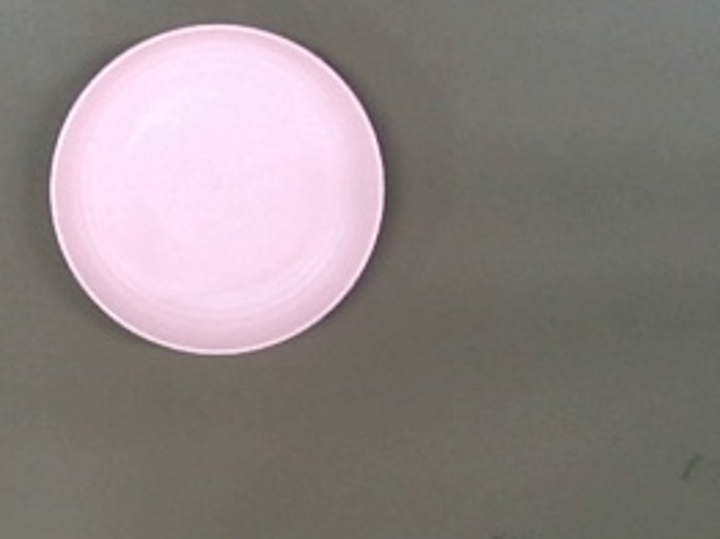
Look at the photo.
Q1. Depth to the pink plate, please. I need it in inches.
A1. 25.5

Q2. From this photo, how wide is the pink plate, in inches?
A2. 7.7

